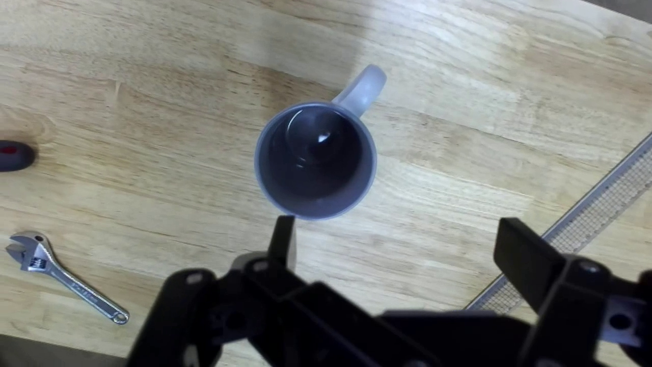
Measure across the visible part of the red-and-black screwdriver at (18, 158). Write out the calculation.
True span ~ 2.7 cm
Endpoints: (18, 141), (18, 169)
Span in pixels = 169 - 141 = 28 px
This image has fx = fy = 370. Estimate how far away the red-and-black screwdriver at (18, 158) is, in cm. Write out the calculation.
Distance from the camera = focal length * true span / span in pixels = 370 * 2.7 / 28 = 35.7 cm
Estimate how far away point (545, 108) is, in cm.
37.9
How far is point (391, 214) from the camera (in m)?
0.409
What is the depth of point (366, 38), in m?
0.354
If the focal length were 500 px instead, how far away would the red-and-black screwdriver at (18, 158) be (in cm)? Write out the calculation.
Distance from the camera = focal length * true span / span in pixels = 500 * 2.7 / 28 = 48.2 cm
